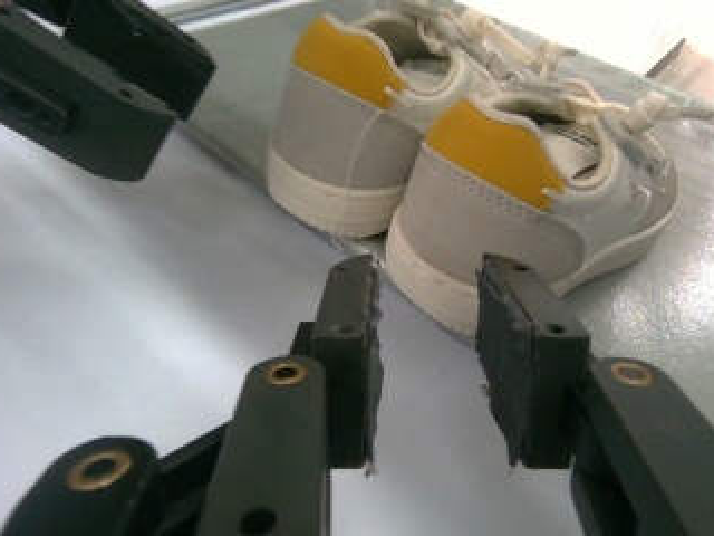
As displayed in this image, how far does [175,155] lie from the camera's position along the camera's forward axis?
0.785 feet

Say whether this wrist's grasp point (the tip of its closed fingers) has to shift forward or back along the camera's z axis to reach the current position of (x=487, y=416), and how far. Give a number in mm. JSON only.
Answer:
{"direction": "forward", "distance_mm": 43}

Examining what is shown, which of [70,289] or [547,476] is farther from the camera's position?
[70,289]

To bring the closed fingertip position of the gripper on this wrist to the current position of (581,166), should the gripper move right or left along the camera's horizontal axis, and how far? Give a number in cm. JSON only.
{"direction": "right", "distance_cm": 5.2}

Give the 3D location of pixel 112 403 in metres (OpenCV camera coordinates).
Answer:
(-0.075, 0.041, 0.153)

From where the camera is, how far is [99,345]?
16.7 centimetres

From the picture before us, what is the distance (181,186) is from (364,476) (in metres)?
0.151

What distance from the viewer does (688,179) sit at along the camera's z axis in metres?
0.249

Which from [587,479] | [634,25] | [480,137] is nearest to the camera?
[587,479]

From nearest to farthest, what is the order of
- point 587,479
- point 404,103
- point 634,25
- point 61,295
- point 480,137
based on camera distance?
point 587,479 < point 480,137 < point 404,103 < point 61,295 < point 634,25

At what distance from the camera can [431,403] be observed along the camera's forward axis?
0.157 metres

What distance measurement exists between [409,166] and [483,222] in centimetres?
4.6

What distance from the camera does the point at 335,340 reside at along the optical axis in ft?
0.239

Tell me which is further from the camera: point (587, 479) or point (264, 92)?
point (264, 92)

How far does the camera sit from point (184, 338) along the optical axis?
0.558ft

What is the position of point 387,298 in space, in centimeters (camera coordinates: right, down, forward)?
(1.2, 1.1, 18.6)

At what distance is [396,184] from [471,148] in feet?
0.157

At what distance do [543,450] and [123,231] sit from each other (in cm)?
18.4

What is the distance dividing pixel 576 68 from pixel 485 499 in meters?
0.307

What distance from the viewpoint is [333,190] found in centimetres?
17.9

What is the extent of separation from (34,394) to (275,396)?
0.416 ft

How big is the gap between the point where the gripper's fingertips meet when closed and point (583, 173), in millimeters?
72

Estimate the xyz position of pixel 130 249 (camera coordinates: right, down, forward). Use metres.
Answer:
(-0.089, -0.008, 0.196)

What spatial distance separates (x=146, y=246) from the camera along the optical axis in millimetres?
198

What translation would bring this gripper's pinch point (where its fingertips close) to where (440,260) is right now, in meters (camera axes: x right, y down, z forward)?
(0.011, -0.009, 0.041)

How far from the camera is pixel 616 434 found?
0.057 meters

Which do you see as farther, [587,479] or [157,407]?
[157,407]
